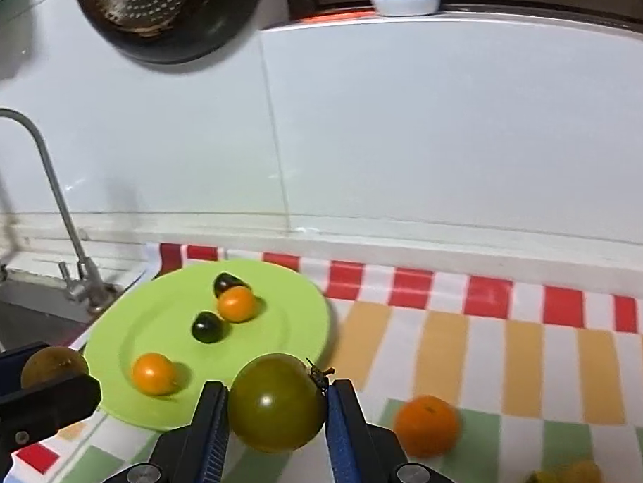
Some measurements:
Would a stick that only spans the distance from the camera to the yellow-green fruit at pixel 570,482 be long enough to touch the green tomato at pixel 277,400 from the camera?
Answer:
yes
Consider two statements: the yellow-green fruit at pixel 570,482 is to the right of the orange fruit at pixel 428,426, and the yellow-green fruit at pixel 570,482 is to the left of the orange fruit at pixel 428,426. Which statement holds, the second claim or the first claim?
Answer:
the first claim
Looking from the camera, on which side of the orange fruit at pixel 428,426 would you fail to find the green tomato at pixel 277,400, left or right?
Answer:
right
